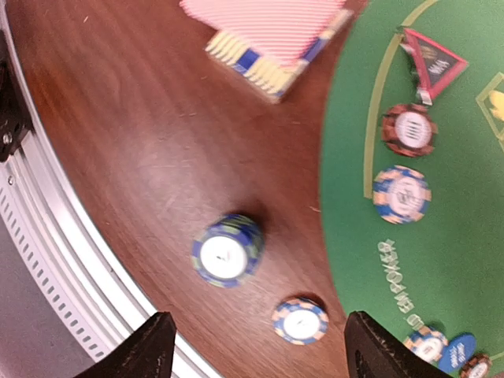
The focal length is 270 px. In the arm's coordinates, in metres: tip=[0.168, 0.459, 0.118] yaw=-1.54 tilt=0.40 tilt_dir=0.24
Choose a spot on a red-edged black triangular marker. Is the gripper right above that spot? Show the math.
Red-edged black triangular marker: at (439, 66)
Going straight down, the gripper lands at: (271, 256)
Offset right in the image ≈ 0.140 m
Offset up in the image ≈ 0.146 m
Image right, in the arm's axes = (cos(yaw), sin(yaw)) = (cos(-1.54), sin(-1.54)) = (0.031, -1.000)
Image up, in the arm's axes = (-sin(yaw), cos(yaw)) = (1.000, 0.031)
Move = offset right · image right + offset up · image up = 0.140 · (0.031, -1.000) + 0.146 · (1.000, 0.031) = (0.150, -0.135) m
Goal = tip + move = (0.168, 0.459) + (0.150, -0.135) = (0.318, 0.324) m
Length of the move = √(0.150² + (-0.135)²) = 0.202 m
Lined up (within 0.02 m)? 0.202 ≥ 0.02, so no
